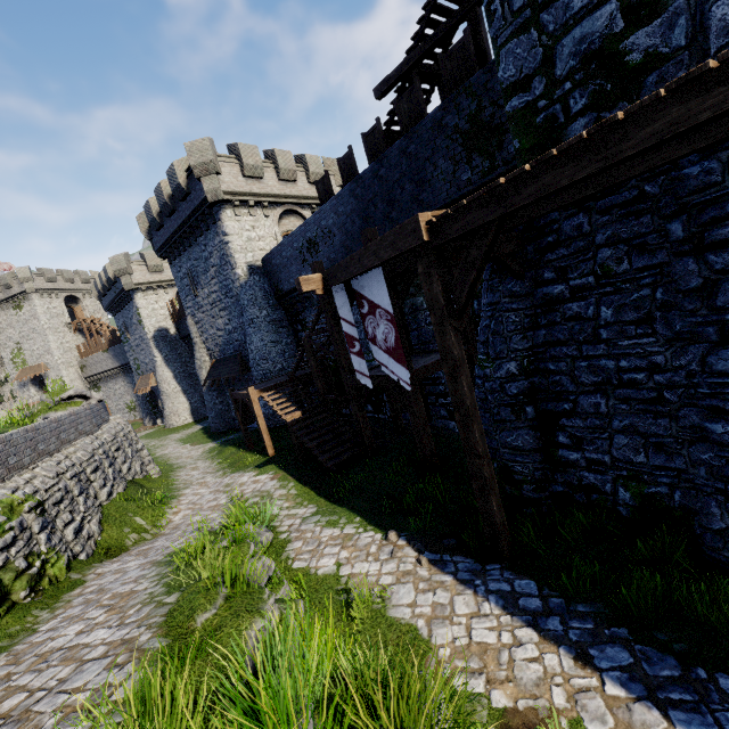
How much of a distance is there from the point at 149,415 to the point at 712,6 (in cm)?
4874

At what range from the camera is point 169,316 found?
122 feet

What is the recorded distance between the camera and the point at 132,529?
11344 mm

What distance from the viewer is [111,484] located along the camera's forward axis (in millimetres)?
12562

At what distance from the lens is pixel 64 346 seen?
2000 inches

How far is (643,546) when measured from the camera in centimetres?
565

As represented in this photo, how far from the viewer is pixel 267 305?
861 inches

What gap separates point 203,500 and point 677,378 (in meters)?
14.0

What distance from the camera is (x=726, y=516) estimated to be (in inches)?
199

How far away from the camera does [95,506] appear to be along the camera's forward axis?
10.9 metres

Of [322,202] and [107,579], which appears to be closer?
[107,579]

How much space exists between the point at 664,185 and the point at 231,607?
8.14 meters

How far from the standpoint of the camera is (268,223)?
23219 millimetres

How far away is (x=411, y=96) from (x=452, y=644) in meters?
14.6

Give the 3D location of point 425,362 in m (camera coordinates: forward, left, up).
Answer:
(10.98, -1.84, 0.05)

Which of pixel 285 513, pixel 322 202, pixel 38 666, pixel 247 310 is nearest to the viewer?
pixel 38 666

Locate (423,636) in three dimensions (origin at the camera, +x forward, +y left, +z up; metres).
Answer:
(5.30, -0.85, -3.95)

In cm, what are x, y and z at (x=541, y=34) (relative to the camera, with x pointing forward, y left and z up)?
(618, -300, 559)

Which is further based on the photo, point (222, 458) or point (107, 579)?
point (222, 458)

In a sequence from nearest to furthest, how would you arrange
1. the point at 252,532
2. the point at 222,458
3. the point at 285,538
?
1. the point at 252,532
2. the point at 285,538
3. the point at 222,458

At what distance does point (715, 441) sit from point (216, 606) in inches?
272

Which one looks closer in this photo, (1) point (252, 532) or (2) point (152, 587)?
(2) point (152, 587)

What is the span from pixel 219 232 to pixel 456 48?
16145 mm
